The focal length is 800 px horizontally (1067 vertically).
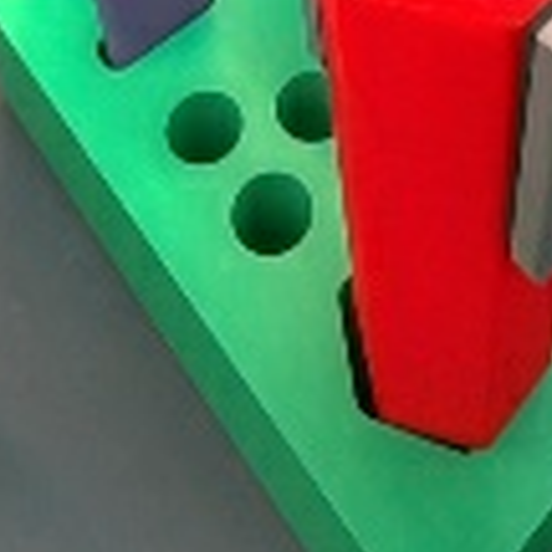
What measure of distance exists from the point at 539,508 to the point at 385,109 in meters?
0.088

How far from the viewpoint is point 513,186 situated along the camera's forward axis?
132 millimetres

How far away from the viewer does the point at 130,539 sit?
236mm

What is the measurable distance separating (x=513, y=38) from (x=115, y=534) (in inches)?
6.71

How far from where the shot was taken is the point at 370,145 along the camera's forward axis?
135 millimetres

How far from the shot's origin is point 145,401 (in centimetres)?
25.6

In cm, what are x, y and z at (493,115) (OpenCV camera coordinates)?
(3.4, -1.9, 12.0)

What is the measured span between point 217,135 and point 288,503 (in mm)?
89

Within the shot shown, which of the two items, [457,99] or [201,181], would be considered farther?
[201,181]

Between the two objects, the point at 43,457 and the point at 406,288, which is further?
the point at 43,457

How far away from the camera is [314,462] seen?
18.6cm

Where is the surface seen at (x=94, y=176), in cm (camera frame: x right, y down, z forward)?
(-5.1, -2.2, 24.1)

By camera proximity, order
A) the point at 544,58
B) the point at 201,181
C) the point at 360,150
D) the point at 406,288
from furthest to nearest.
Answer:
the point at 201,181
the point at 406,288
the point at 360,150
the point at 544,58

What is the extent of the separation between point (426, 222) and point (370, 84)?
0.026m

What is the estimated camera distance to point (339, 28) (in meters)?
0.121

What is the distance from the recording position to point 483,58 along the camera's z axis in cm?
11.3

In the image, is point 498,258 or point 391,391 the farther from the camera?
point 391,391

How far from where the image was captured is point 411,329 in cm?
16.6

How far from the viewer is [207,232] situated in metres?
0.218

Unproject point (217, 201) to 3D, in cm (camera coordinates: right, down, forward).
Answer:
(-1.5, -1.5, 22.3)

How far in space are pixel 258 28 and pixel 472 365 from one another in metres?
0.122

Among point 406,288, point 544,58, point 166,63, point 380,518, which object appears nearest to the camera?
point 544,58

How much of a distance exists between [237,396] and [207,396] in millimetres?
36
